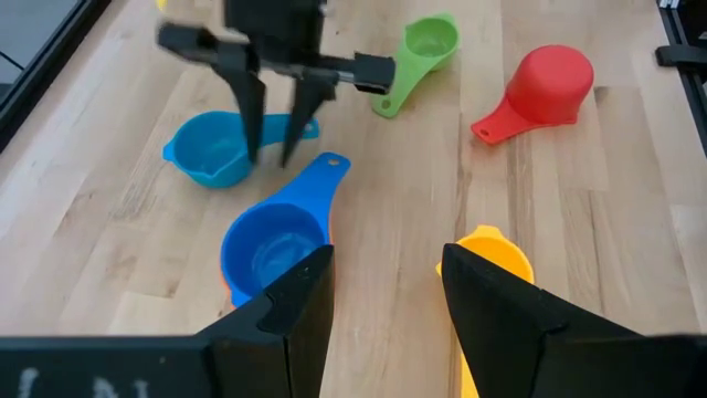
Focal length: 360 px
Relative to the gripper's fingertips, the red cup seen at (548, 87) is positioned 7 inches right, 2 inches up and 10 inches forward.
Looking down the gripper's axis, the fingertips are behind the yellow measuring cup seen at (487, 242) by 6 inches.
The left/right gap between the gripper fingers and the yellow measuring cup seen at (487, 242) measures 4 inches right.
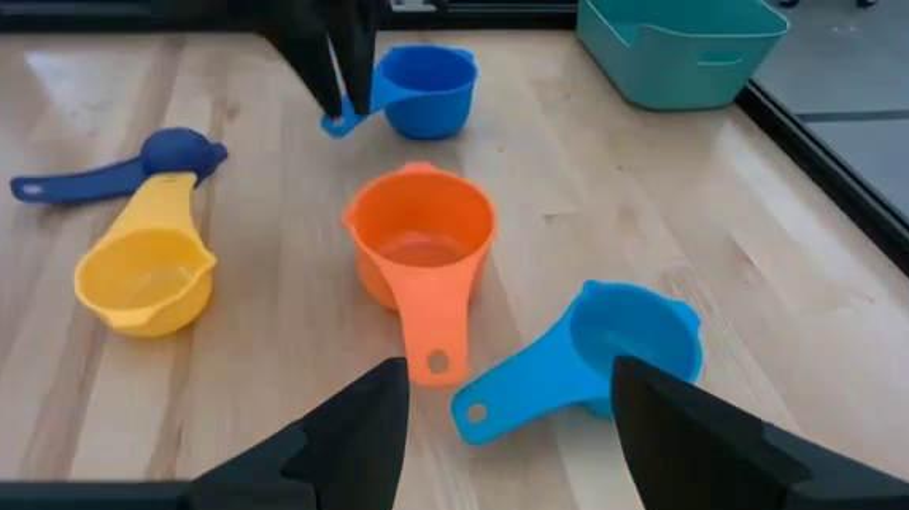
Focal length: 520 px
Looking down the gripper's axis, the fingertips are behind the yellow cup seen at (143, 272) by 7 inches.
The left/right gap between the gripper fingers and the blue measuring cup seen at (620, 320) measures 3 inches right.
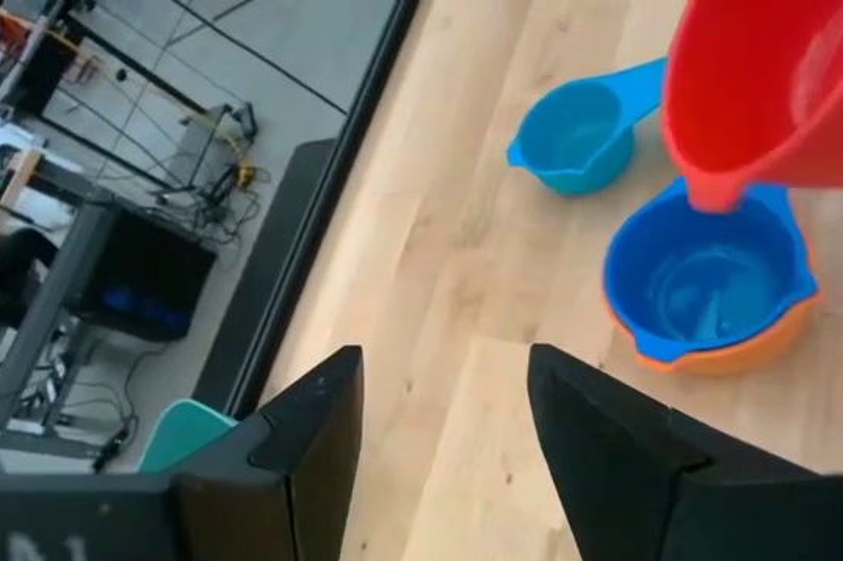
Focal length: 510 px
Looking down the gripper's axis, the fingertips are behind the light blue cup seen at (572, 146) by 11 inches.
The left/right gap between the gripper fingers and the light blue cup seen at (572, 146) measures 4 inches right.
